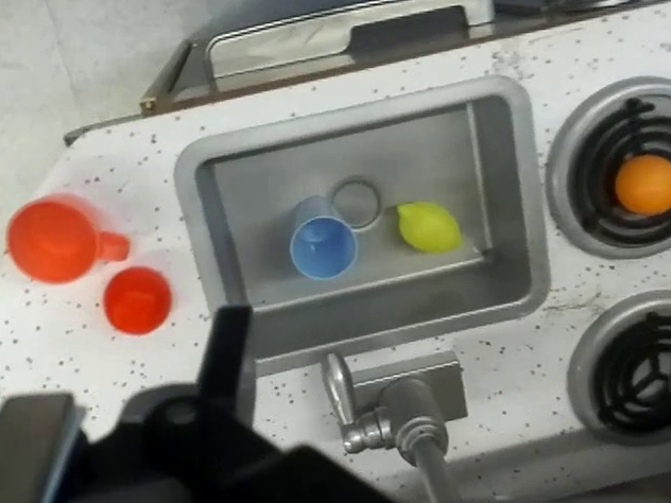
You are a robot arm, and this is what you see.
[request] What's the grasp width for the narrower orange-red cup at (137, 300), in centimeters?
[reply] approx. 4.8cm
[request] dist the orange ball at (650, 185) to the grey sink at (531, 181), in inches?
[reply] approx. 3.1in
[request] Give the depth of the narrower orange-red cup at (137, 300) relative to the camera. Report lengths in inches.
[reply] approx. 20.7in
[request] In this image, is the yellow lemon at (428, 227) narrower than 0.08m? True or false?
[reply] true
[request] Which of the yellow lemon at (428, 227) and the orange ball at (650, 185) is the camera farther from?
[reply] the yellow lemon
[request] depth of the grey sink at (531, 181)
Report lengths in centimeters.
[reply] approx. 55.1cm
